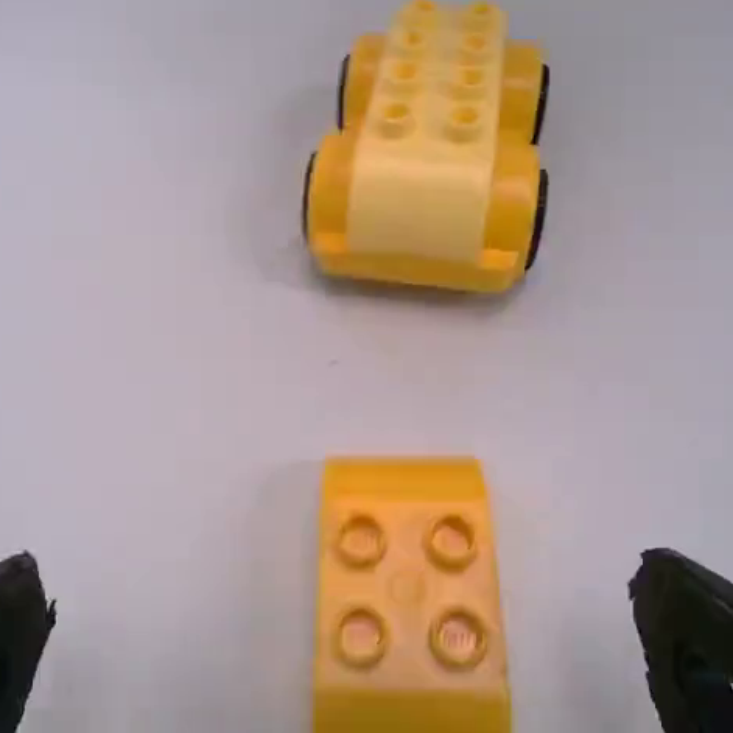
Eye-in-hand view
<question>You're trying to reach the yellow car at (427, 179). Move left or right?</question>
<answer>right</answer>
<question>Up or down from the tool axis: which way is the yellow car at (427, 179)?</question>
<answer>up</answer>
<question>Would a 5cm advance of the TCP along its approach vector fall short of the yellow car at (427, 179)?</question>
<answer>yes</answer>
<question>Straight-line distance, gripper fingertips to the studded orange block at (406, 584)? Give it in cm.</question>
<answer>1.3</answer>
